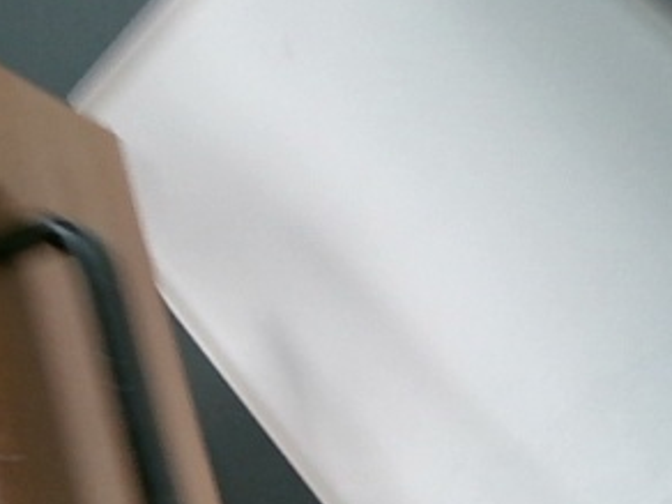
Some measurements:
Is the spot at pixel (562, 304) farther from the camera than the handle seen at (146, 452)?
Yes

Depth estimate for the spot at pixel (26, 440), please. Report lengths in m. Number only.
0.199

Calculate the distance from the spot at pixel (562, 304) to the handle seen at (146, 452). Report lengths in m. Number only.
0.285

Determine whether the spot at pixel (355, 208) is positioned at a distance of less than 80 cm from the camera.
Yes

